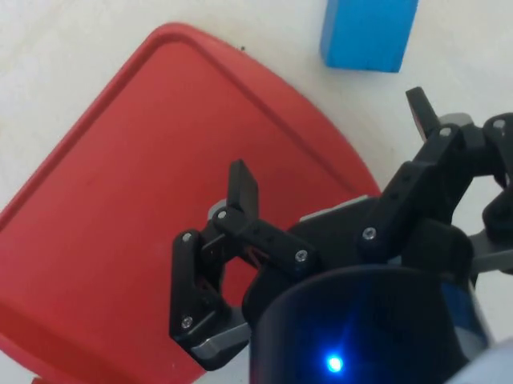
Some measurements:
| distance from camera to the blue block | 12.0 inches |
